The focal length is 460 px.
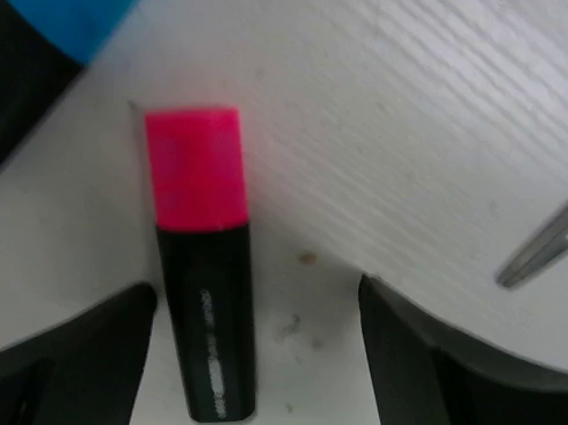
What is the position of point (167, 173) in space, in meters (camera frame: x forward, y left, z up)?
(0.124, 0.032, 0.011)

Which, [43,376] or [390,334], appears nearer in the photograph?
[43,376]

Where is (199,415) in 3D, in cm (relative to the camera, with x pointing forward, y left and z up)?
(15.0, 2.8, -6.8)

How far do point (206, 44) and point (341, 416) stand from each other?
135mm

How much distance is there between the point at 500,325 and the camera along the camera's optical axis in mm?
158

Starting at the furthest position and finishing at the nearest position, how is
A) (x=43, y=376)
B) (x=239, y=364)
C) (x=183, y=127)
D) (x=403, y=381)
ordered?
(x=239, y=364)
(x=183, y=127)
(x=403, y=381)
(x=43, y=376)

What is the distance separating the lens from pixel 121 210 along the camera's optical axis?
0.140 meters

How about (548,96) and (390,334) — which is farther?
(548,96)

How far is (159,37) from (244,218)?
55mm

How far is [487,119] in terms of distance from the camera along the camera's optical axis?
0.452 ft

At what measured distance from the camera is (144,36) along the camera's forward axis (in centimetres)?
12.7

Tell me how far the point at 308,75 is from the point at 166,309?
0.087 metres

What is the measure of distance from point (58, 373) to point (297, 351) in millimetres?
92

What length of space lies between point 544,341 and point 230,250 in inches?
4.59

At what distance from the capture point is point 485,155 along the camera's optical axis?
141 mm

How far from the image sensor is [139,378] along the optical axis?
0.128 meters

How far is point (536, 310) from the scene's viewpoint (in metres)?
0.157

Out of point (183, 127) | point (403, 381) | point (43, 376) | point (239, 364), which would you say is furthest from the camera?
point (239, 364)

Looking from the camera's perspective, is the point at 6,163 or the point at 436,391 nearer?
the point at 436,391

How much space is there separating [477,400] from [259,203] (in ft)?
0.300

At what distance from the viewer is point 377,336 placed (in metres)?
0.122

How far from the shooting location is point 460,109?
13.7 centimetres

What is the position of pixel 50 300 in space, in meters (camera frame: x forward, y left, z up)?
(0.148, 0.077, -0.029)
